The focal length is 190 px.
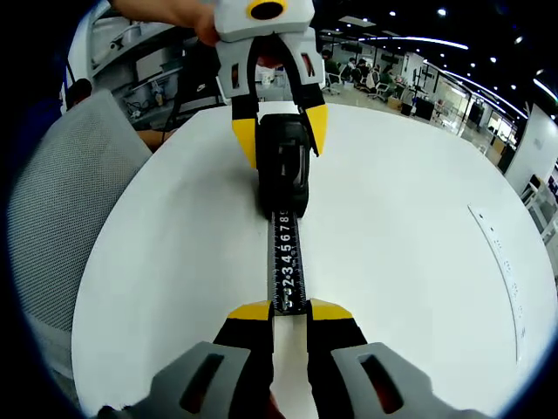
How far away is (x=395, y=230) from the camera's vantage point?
17.3 cm

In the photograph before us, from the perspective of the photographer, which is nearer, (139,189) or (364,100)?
(139,189)

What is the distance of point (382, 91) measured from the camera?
3.74m

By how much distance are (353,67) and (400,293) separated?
20.213ft

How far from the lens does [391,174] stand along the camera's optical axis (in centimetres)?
24.2

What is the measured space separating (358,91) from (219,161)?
19.256 ft

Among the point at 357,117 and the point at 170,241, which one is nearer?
the point at 170,241

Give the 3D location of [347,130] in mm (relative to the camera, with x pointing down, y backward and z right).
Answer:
(-173, -341, 126)

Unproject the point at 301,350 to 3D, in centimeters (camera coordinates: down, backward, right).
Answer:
(9.4, -10.2, 1.0)

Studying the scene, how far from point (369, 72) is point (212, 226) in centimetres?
589.1

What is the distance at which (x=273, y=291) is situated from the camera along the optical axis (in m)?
0.12

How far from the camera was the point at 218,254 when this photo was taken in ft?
0.50

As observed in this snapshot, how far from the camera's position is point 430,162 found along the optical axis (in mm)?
282

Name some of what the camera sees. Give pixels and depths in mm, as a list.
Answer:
- blade (286, 254): 140 mm
- case (284, 162): 147 mm

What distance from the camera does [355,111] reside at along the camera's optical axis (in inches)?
17.78

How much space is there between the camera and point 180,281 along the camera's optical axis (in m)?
0.13

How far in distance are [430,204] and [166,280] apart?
32.2 centimetres

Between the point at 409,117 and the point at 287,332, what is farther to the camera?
the point at 409,117
